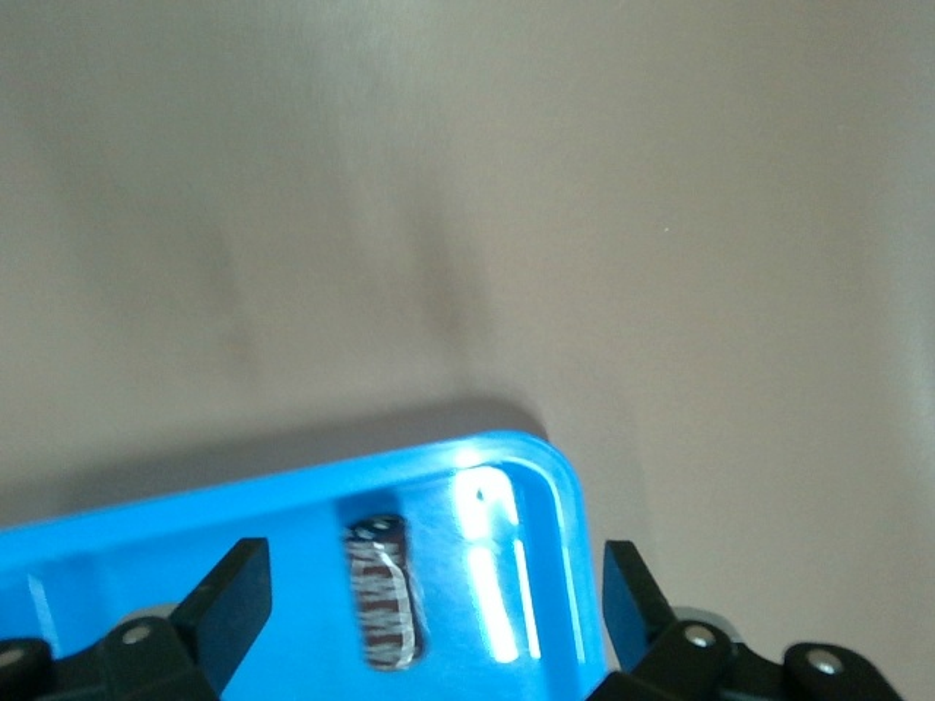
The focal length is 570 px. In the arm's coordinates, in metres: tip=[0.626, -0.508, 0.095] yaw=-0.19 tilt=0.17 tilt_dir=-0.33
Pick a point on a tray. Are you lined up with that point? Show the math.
Tray: pixel (497, 583)
Going straight down, the gripper lands at: (413, 467)
Error right in the image: about 0.038 m
Error up in the image: about -0.062 m
Image right, in the arm's axes = (cos(yaw), sin(yaw)) = (cos(-0.19), sin(-0.19)) = (0.982, -0.189)
Image up, in the arm's axes = (-sin(yaw), cos(yaw)) = (0.189, 0.982)
Move = error right * image right + error up * image up = 0.038 * (0.982, -0.189) + (-0.062) * (0.189, 0.982) = (0.026, -0.068) m
New position = tip + move = (0.626, -0.508) + (0.026, -0.068) = (0.652, -0.576) m
Length of the move = sqrt(0.026^2 + (-0.068)^2) = 0.073 m
Lined up (within 0.02 m)? 0.073 >= 0.02, so no
